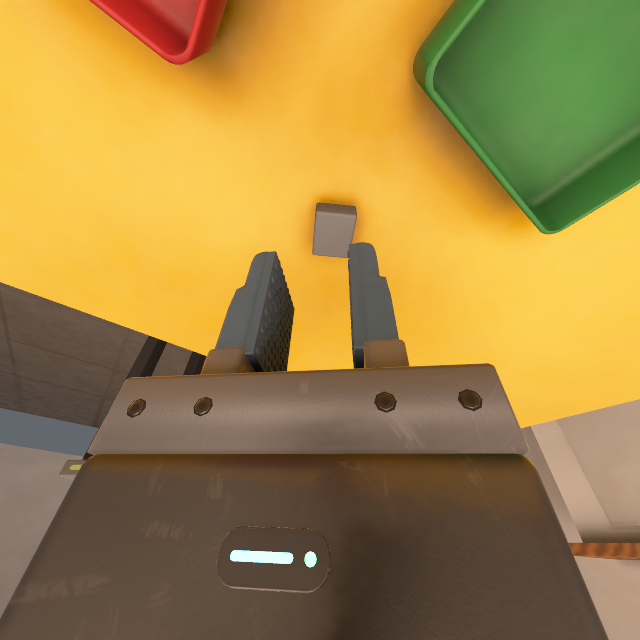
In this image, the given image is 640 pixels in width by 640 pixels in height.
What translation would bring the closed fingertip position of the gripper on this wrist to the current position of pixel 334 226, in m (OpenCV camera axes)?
(0.011, -0.050, 0.072)

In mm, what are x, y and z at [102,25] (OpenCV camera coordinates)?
(-108, -147, 138)

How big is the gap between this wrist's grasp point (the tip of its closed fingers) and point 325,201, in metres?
0.100

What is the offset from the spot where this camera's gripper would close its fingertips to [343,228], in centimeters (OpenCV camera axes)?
(1.8, -4.8, 7.3)

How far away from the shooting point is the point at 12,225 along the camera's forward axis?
0.228 metres

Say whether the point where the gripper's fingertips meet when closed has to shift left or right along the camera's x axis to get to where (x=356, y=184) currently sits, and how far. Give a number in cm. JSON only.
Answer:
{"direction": "right", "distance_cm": 2.6}

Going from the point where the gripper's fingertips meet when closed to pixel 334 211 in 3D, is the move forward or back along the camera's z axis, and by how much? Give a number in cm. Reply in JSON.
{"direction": "forward", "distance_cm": 6.6}

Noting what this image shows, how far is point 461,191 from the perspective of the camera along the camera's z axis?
19.5cm

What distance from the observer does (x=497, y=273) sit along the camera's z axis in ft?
0.816

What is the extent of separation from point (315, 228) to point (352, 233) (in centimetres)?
2.8

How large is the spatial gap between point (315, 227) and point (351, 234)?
0.089ft

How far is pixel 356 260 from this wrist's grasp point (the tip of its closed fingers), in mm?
29

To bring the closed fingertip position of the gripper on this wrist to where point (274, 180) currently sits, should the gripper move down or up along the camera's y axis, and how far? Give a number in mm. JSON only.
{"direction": "up", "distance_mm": 78}

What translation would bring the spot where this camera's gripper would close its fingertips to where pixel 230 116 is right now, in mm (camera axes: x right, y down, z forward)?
(-53, -103, 35)

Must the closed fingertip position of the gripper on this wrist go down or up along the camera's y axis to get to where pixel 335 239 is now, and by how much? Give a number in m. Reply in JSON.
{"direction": "up", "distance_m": 0.042}

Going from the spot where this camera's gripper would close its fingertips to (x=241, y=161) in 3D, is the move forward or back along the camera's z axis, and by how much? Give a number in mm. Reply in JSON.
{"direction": "forward", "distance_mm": 54}

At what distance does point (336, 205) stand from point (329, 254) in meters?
0.037

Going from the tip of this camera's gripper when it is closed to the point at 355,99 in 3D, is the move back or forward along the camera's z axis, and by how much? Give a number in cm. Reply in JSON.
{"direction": "forward", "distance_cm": 2.7}

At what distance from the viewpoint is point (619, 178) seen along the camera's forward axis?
156mm

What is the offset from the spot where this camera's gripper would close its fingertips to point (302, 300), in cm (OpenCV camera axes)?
(-1.7, -0.1, 15.4)
